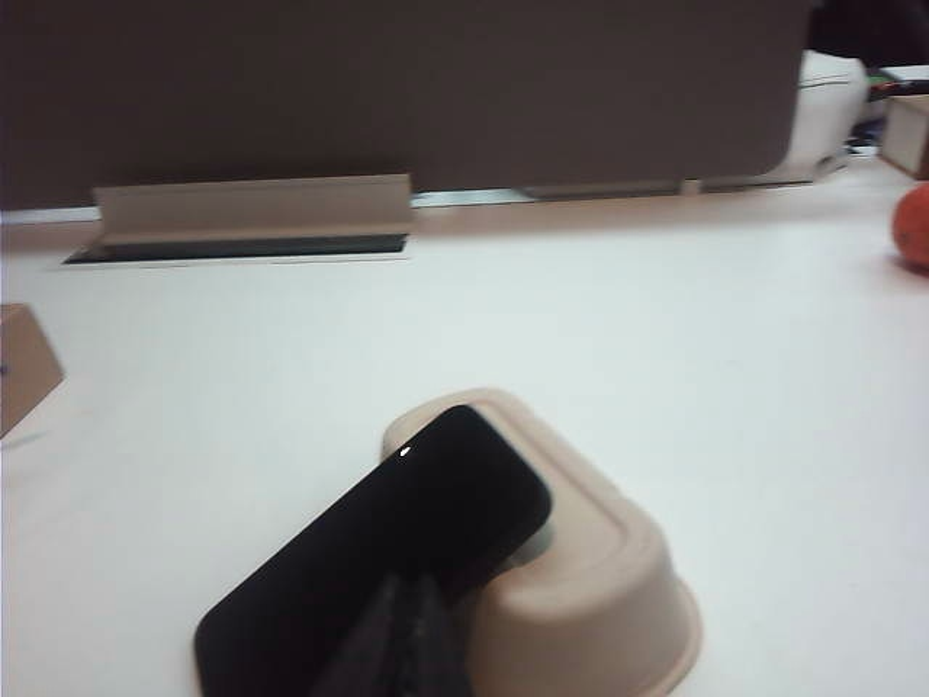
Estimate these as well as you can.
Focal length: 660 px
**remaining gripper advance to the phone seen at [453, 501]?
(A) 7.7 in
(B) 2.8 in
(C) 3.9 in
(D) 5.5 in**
D

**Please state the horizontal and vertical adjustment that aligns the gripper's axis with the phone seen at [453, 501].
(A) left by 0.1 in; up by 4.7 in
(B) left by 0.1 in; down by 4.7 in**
B

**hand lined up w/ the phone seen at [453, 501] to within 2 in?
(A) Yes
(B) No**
B

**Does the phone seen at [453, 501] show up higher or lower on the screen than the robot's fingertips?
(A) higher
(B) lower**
A

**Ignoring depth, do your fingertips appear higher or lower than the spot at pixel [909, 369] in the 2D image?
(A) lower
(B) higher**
A

